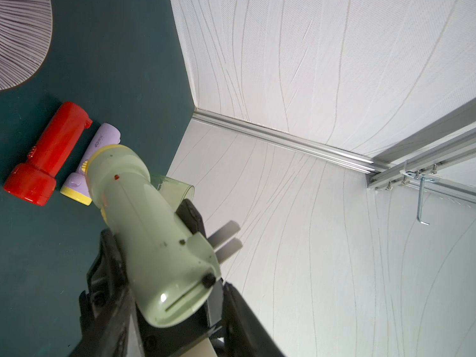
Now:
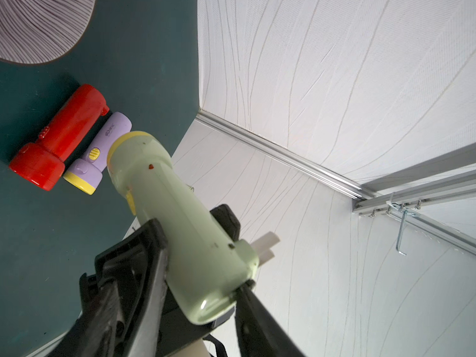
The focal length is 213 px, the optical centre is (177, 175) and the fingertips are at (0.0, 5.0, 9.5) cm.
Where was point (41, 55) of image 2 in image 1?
[9, 81]
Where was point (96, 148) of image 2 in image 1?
[87, 160]
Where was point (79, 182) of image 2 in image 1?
[75, 195]
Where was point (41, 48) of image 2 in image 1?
[9, 75]
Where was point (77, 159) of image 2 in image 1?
[71, 173]
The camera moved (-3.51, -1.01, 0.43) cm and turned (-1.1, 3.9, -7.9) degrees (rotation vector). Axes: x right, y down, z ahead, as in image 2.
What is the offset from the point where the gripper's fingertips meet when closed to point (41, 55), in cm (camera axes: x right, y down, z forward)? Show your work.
Same point in image 1: (9, 81)
Lens distortion: small
With the camera's turn undone = (9, 81) rotated by (1.1, -3.9, 7.9) degrees = (-2, 46)
Disparity in x = -2 - 41 = -43 px
Pixels from centre = -2 - 177 = -179 px
Depth = (focal length * move right - pixels from centre * move ahead) / disparity = (213 * (-3.51) - (-179) * 0.43) / (-43) = (-747.63 - (-76.97)) / (-43) = -670.66 / (-43) = 15.6 cm
Right of the camera: about -10.0 cm
Down from the camera: about -8.2 cm
From the fingertips = (right, down, depth) - fingertips = (-10.0, -8.2, 15.6) - (0.0, 5.0, 9.5) = (-10.0, -13.2, 6.1) cm
Between the fingers? no
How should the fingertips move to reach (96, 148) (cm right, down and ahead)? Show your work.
Same point in image 1: (87, 160)
Lens distortion: small
With the camera's turn undone = (87, 160) rotated by (1.1, -3.9, 7.9) degrees = (73, 142)
Disparity in x = 73 - 96 = -23 px
Pixels from centre = 73 - 177 = -104 px
Depth = (focal length * move right - pixels from centre * move ahead) / disparity = (213 * (-3.51) - (-104) * 0.43) / (-23) = (-747.63 - (-44.72)) / (-23) = -702.91 / (-23) = 30.6 cm
Right of the camera: about -11.6 cm
Down from the camera: about -3.6 cm
From the fingertips = (right, down, depth) - fingertips = (-11.6, -3.6, 30.6) - (0.0, 5.0, 9.5) = (-11.6, -8.6, 21.1) cm
Between the fingers? no
